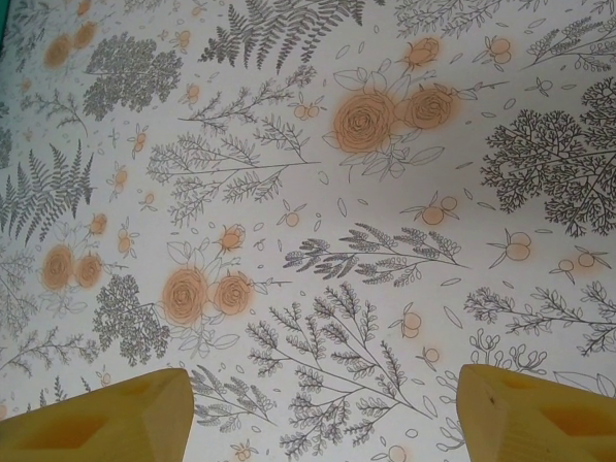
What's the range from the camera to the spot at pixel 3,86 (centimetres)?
46.3 cm
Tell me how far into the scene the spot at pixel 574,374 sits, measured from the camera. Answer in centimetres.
18.2 cm
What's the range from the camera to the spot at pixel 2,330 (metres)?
0.369 m
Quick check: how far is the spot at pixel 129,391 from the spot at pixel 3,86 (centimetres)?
53.0 cm
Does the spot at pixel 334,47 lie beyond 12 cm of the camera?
yes
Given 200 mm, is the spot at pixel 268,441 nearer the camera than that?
no
